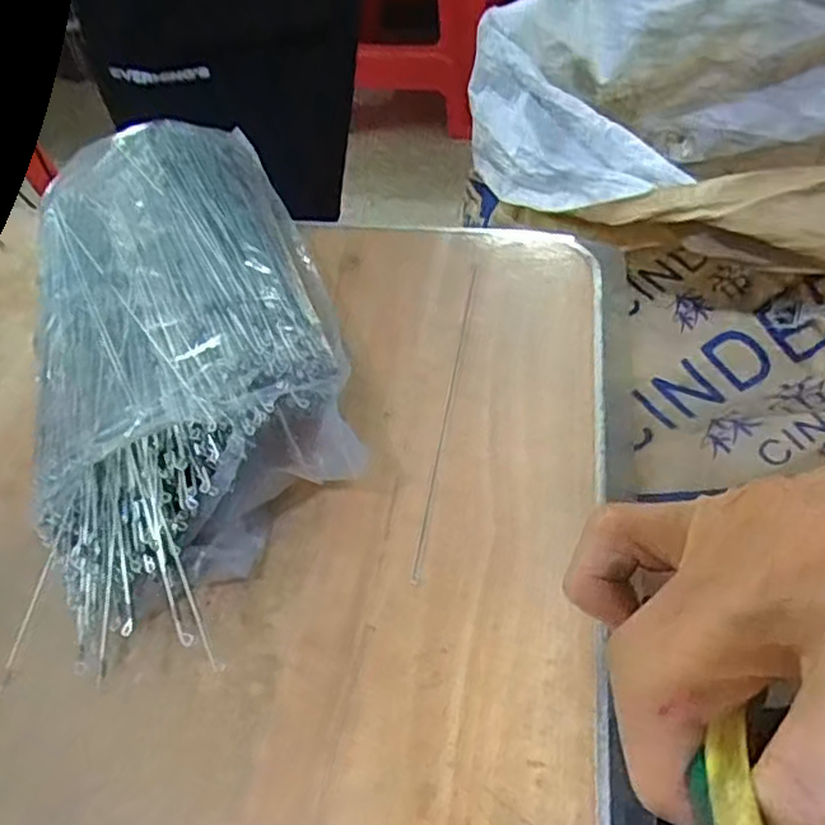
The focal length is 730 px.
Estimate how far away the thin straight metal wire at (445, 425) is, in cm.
30.7
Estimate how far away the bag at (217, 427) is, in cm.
30.8
